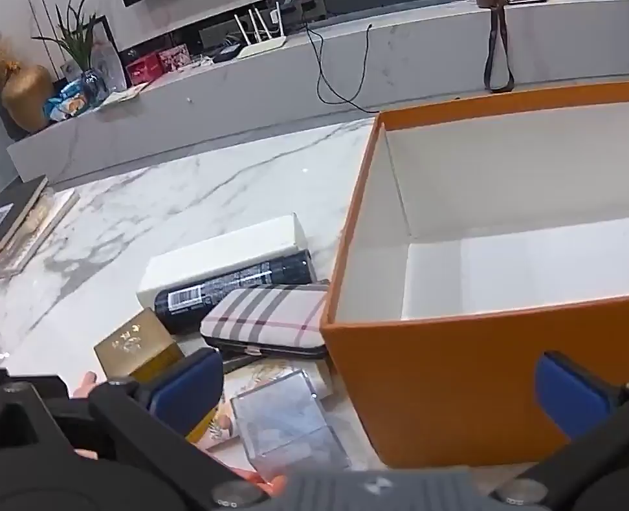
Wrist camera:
the spot at pixel (202,462) further from lens than the spot at pixel (442,321)
no
Estimate the distance that separates the spot at pixel (23,176) and the spot at pixel (281,425). In centimetres, please.
286.7
what depth is the spot at pixel (191,125) at
In centimetres, please.
204.2
How far is it from the spot at pixel (452,365) over to the spot at pixel (202,462) in centimetres?
13.9
Camera-to-spot at pixel (281,425) range in centimetres?
24.5
how far away is the spot at pixel (112,144) from the spot at pixel (191,125)
In centimetres, please.
47.8
Which one is more in the foreground, the spot at pixel (112,144) or the spot at pixel (452,365)?
spot at pixel (452,365)
